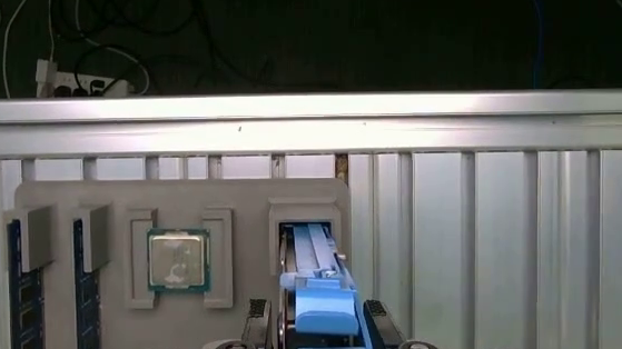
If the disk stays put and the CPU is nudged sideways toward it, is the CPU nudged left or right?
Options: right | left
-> right
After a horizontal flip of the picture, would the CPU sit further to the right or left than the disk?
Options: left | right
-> right
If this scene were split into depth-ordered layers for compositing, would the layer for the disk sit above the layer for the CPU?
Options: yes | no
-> yes
